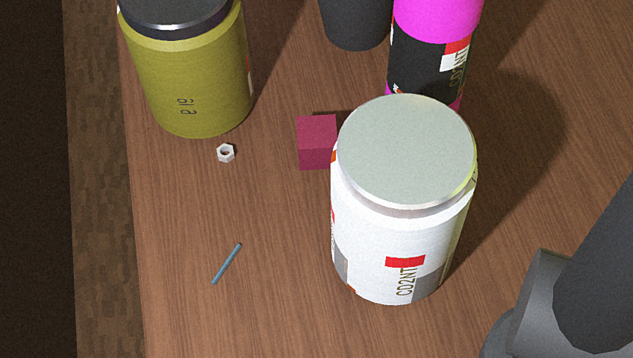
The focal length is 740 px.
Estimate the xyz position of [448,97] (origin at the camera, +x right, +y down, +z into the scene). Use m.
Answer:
(0.099, -0.061, 0.552)

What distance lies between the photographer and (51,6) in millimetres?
1612

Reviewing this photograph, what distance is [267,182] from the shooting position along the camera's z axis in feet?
1.891

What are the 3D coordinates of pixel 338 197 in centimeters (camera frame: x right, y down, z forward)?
(1.3, 1.1, 43.5)

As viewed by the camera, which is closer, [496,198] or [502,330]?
[502,330]

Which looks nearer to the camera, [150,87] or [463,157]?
[463,157]

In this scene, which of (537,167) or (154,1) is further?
(537,167)

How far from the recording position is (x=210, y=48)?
1.671 feet

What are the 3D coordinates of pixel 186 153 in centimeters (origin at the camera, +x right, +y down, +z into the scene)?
(-10.4, -2.1, 59.2)

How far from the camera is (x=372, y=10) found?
58.9cm

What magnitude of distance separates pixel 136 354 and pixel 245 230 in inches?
32.35

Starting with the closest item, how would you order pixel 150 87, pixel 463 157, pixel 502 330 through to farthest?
pixel 463 157 → pixel 502 330 → pixel 150 87

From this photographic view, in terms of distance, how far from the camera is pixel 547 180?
0.572 meters

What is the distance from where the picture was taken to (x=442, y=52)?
1.650ft

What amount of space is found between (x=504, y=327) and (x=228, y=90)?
0.261 m

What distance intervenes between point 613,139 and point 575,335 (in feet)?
0.888

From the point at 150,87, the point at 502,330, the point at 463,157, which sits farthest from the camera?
the point at 150,87

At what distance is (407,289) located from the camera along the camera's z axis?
1.614ft

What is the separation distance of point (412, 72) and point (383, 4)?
8.9 centimetres

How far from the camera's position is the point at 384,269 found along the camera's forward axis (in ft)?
1.531

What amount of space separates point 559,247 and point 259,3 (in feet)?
1.112

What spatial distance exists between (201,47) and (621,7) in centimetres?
39.0

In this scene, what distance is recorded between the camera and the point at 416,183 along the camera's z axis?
0.410 meters
